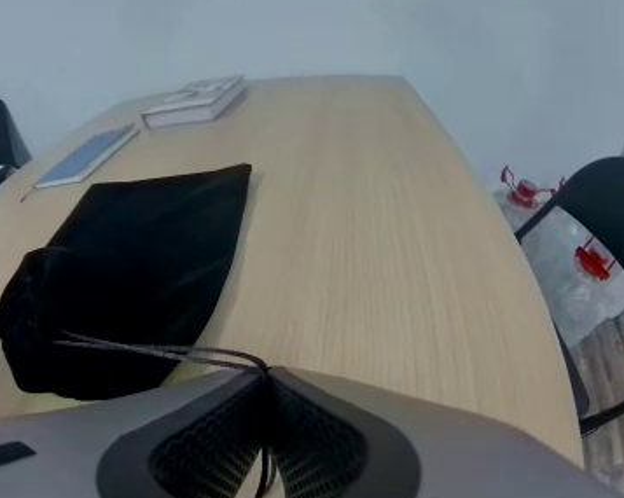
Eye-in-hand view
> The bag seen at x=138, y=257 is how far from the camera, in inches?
8.3 inches.
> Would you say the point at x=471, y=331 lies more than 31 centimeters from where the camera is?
No.
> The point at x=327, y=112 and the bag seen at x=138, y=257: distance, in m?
0.420 meters.
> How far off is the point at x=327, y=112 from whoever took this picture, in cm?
47.0 centimeters.
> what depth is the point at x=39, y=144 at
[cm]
99.8 centimeters.
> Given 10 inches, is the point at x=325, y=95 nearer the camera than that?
No.
